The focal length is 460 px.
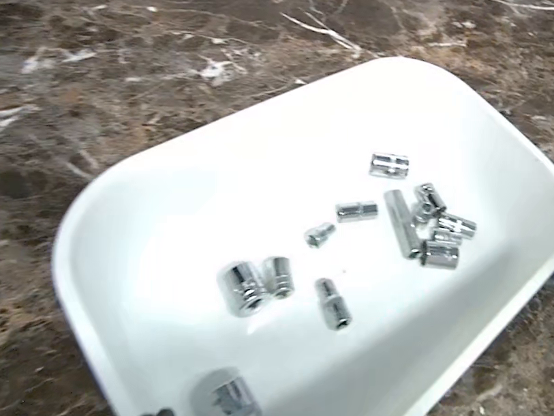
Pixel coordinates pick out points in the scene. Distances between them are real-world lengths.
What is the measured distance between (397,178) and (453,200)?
0.042 meters

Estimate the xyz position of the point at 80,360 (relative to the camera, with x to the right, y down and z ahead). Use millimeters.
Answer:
(-87, 66, 255)

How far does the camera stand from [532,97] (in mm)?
381

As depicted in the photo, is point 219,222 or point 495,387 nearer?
point 495,387

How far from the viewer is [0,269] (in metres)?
0.280

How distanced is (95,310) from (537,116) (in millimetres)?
357

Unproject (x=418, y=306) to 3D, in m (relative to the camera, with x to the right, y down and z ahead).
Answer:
(0.084, 0.055, 0.264)

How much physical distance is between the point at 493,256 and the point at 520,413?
8.7 centimetres

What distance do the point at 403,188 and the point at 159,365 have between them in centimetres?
17.3

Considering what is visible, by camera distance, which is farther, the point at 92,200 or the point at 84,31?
the point at 84,31

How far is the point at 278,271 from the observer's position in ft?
0.876

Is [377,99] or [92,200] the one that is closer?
[92,200]

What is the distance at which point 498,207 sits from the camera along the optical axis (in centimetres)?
28.1

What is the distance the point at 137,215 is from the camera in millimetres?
251

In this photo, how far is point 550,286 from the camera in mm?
275

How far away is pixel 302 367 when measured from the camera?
248 mm

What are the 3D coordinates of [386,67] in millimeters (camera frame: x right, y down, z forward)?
(72, -87, 292)

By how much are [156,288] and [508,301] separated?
0.181 meters

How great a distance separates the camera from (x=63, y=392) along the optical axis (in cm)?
24.7

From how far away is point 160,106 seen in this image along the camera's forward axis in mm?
350

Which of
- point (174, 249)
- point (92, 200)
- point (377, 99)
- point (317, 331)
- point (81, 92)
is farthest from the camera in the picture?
point (81, 92)

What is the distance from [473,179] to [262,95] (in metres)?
0.170

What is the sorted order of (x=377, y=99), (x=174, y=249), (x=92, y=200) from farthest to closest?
(x=377, y=99)
(x=174, y=249)
(x=92, y=200)
